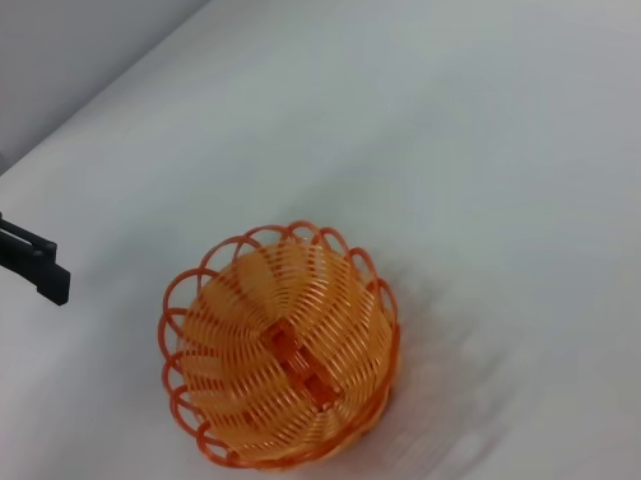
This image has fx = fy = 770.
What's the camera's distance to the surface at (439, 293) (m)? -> 0.437 metres
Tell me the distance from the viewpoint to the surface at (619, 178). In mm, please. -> 429 millimetres
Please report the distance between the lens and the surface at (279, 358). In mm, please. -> 428 millimetres
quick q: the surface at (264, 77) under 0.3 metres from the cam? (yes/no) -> no
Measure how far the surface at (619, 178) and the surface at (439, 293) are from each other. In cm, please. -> 11.7 centimetres
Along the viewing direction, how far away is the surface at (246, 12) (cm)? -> 78.3 centimetres
